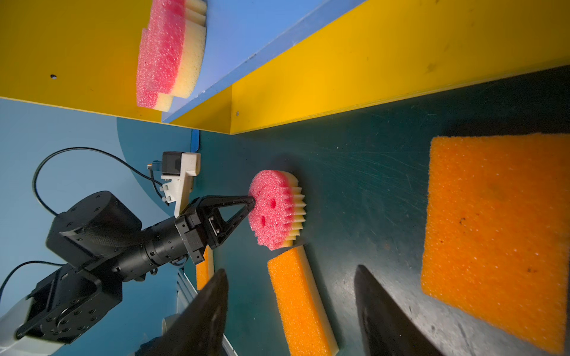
the orange sponge near 495,267 from gripper fingertips (inches): 6
claw tip to the pink sponge near 276,217 distance (inches): 7
